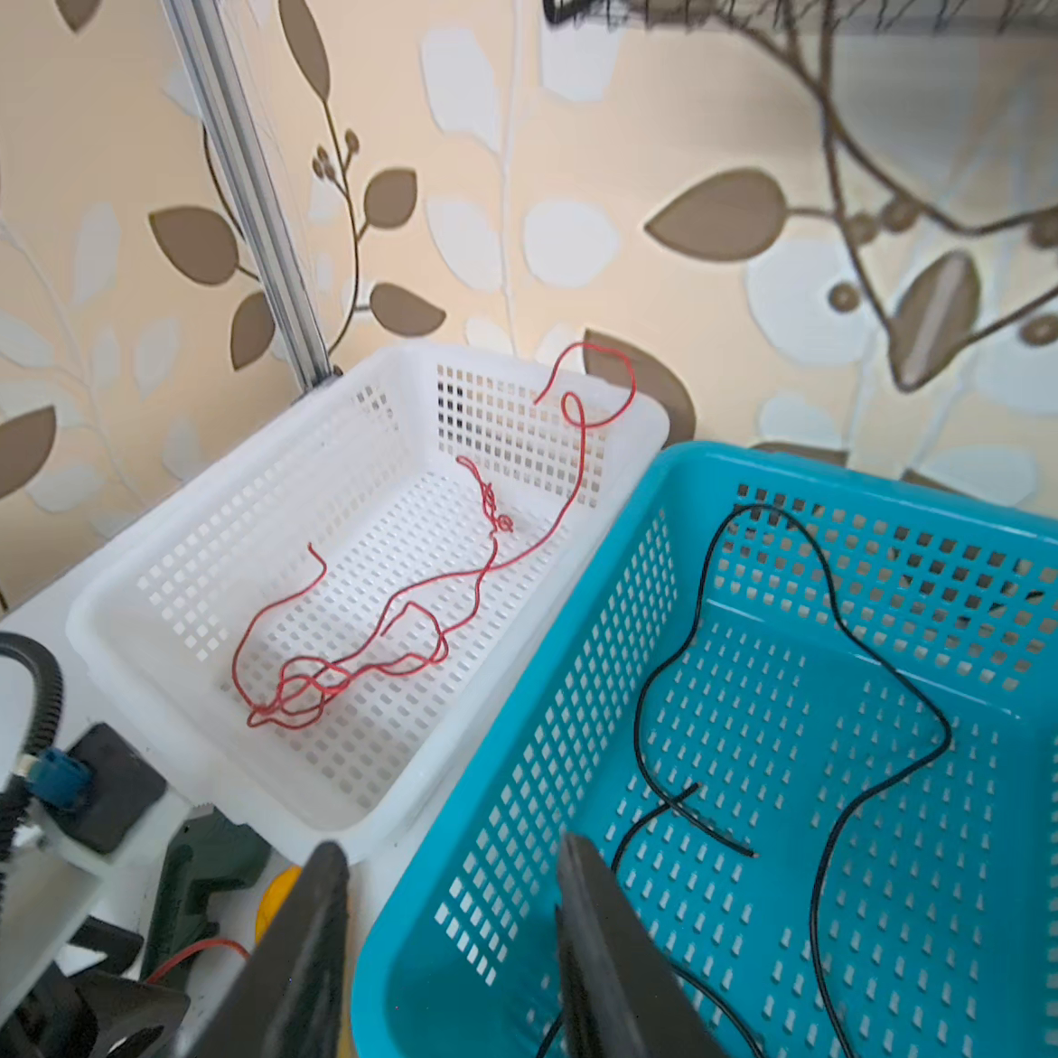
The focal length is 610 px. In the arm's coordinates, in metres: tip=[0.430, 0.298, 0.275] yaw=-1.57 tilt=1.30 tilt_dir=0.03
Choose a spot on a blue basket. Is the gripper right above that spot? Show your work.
Blue basket: pixel (547, 751)
Going straight down, the gripper lands: below the image
Error right in the image ≈ 0.027 m
Error up in the image ≈ 0.115 m
Image right, in the arm's axes = (cos(yaw), sin(yaw)) = (cos(-1.57), sin(-1.57)) = (0.001, -1.000)
Image up, in the arm's axes = (-sin(yaw), cos(yaw)) = (1.000, 0.001)
Move = error right × image right + error up × image up = 0.027 × (0.001, -1.000) + 0.115 × (1.000, 0.001) = (0.115, -0.027) m
Goal = tip + move = (0.430, 0.298) + (0.115, -0.027) = (0.545, 0.271) m
Distance to move = √(0.115² + (-0.027)²) = 0.118 m
Lined up (within 0.02 m)? 0.118 ≥ 0.02, so no
